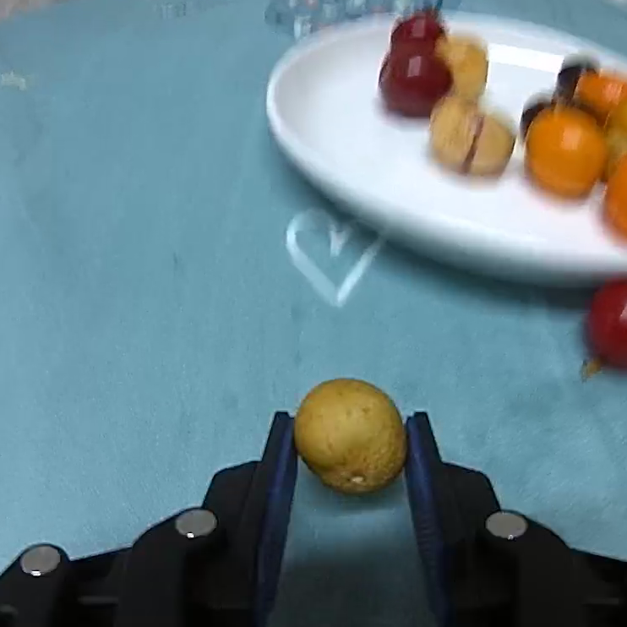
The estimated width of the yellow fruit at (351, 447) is twenty-five millimetres.
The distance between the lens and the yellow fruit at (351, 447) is one hundred seven millimetres.
